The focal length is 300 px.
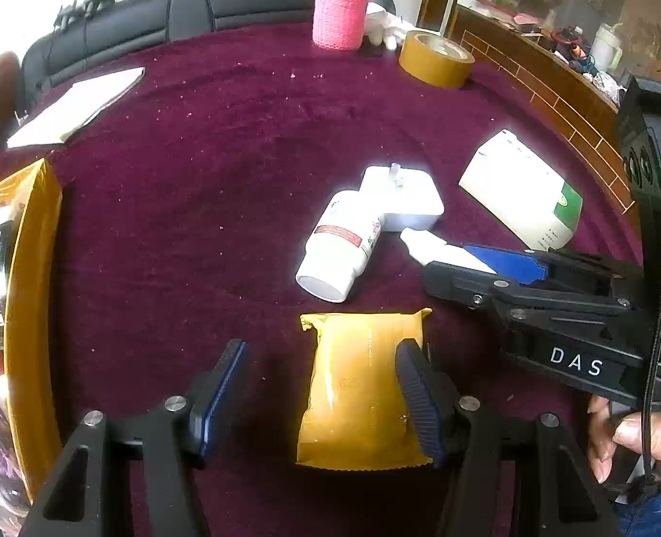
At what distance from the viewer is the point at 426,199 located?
7.10 inches

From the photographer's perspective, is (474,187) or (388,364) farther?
(474,187)

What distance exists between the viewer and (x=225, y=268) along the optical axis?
166 millimetres

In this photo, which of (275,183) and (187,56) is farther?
(187,56)

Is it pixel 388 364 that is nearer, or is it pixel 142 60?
pixel 388 364

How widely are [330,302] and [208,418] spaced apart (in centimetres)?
10.2

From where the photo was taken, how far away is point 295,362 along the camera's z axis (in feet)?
0.47

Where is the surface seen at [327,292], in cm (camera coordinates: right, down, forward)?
(-0.2, 1.2, 15.2)

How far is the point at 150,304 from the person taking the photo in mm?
148

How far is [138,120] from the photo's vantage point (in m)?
0.24

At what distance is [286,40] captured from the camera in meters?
0.37

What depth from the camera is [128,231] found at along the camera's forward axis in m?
0.17

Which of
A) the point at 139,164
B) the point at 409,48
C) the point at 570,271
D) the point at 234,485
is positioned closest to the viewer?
the point at 234,485

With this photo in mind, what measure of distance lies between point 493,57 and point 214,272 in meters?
1.27

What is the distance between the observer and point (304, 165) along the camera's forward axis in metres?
0.22

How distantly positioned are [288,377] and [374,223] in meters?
0.09

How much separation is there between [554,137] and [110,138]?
0.59 metres

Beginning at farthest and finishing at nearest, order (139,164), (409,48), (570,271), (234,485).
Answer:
(409,48), (139,164), (570,271), (234,485)

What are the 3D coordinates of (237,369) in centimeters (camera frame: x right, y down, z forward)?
(-3.2, 3.5, 9.5)

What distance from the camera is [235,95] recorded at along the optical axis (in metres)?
0.27

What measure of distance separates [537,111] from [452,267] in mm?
462

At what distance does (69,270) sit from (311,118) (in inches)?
9.56

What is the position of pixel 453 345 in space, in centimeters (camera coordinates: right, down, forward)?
(7.2, 4.5, 15.8)
